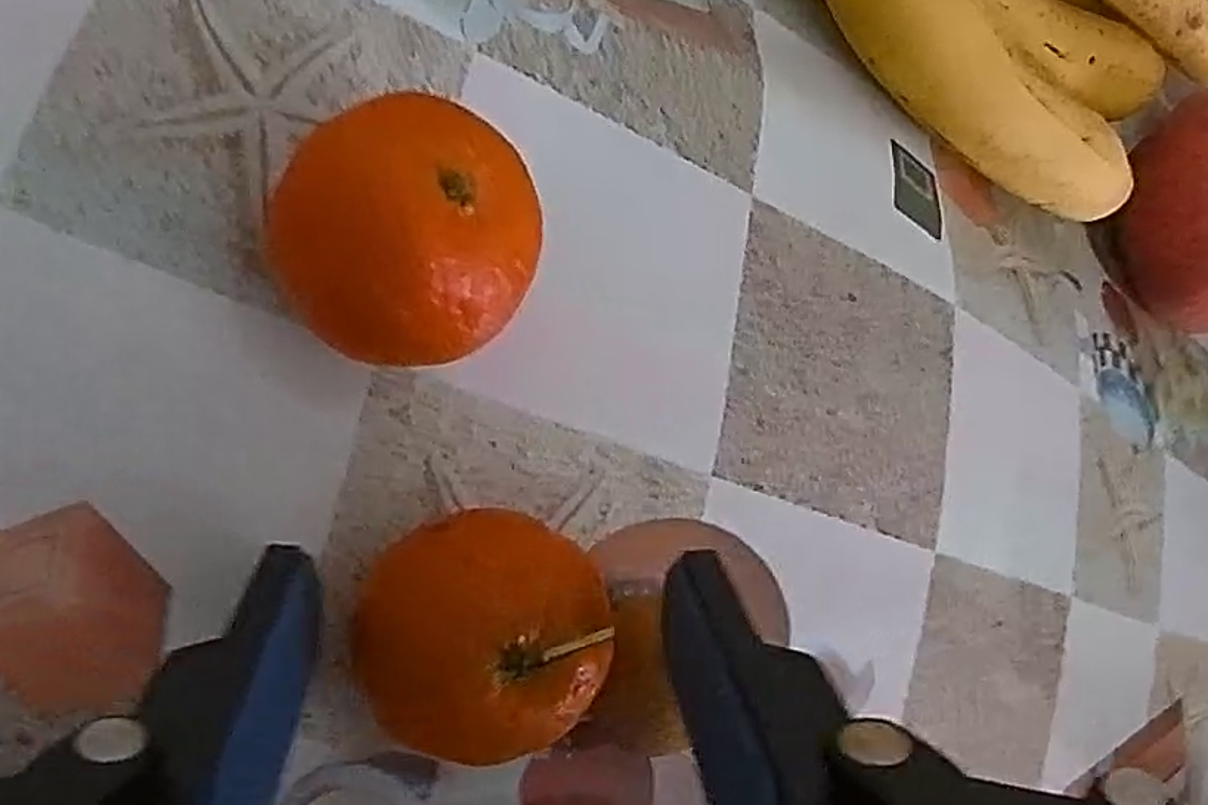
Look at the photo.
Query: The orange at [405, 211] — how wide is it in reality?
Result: About 38 mm
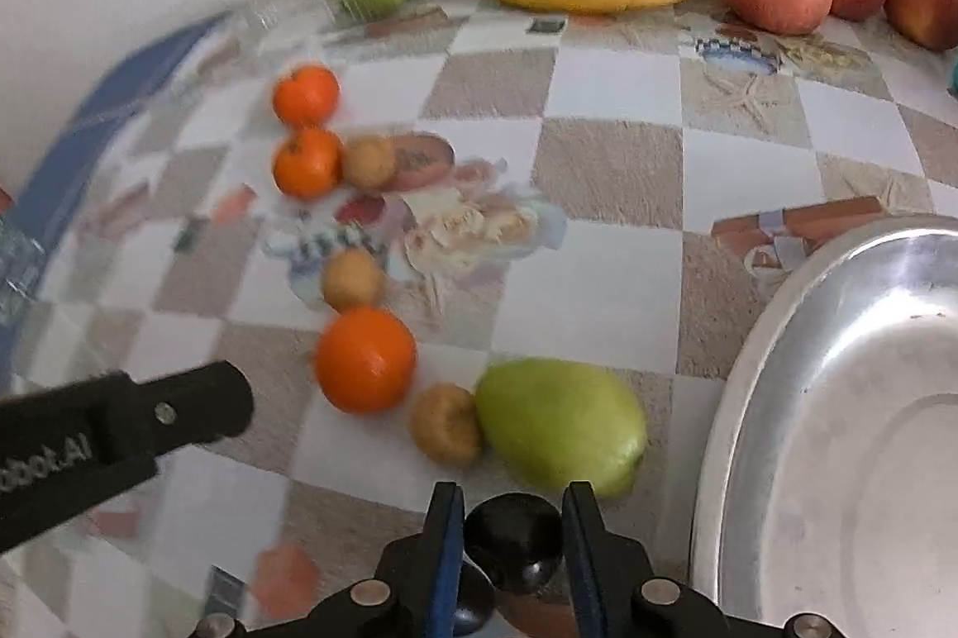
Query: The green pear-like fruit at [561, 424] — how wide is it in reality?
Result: About 48 mm
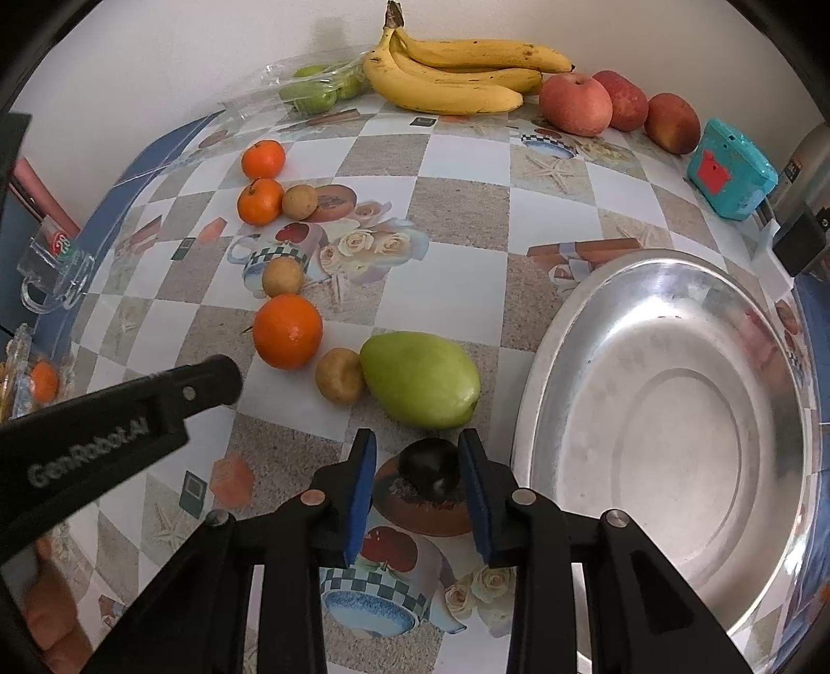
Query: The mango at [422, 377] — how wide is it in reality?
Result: About 48 mm
